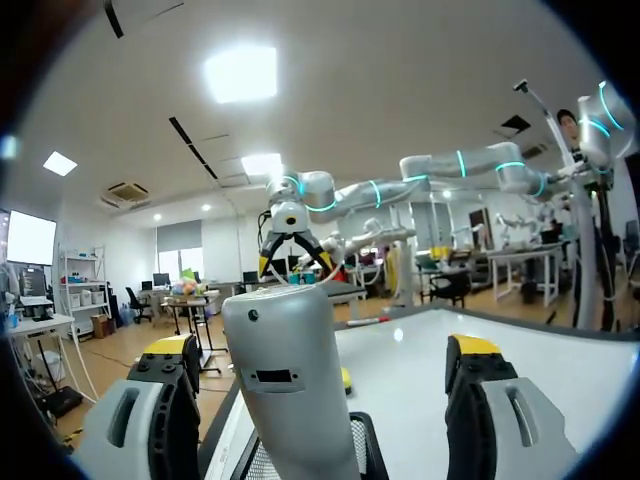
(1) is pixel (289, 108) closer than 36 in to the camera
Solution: no
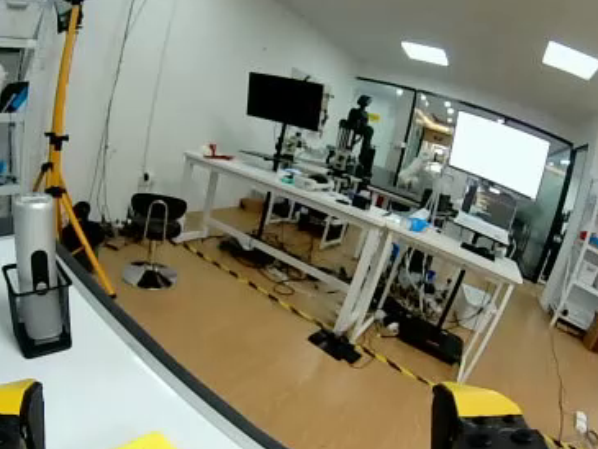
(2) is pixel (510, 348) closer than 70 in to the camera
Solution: no
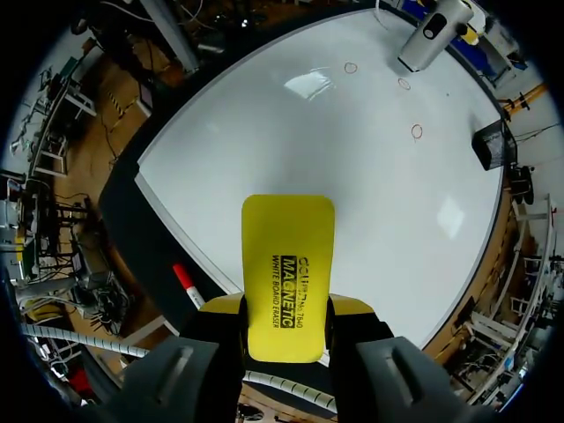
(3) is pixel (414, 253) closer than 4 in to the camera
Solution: no
